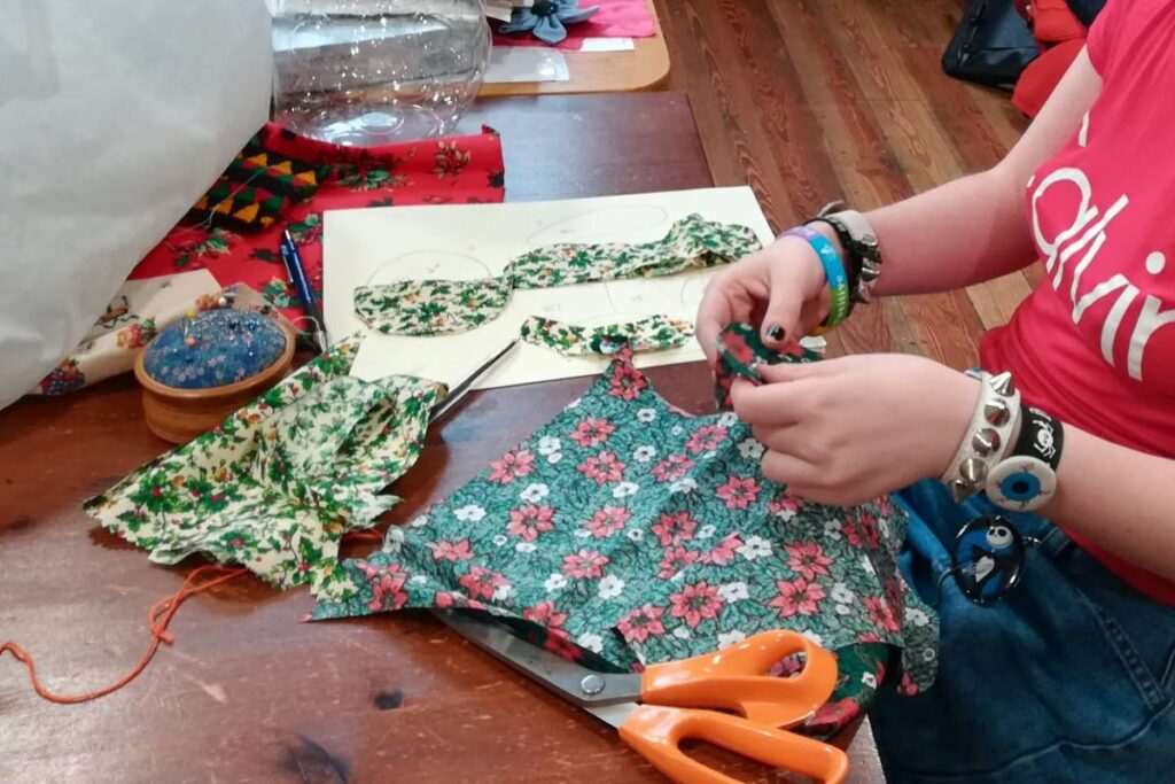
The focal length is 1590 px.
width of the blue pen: 0.011 m
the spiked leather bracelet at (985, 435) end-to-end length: 0.078 m
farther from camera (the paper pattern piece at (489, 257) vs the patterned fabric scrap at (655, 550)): the paper pattern piece
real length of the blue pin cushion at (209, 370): 0.100 m
